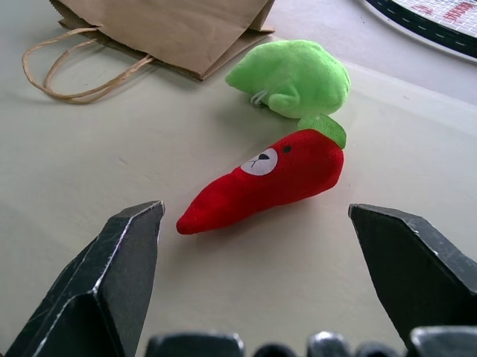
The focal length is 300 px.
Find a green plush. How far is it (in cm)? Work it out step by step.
Position in the image: (292, 76)
Opposite edges: (253, 49), (334, 111)
Size in pixels = sqrt((334 - 253)^2 + (111 - 49)^2) = 102 px
Actual size: about 7.9 cm
Depth = focal length * actual size / size in pixels = 300 * 7.9 / 102 = 23.2 cm
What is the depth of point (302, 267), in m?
0.17
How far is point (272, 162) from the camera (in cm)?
17.4
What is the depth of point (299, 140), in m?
0.18
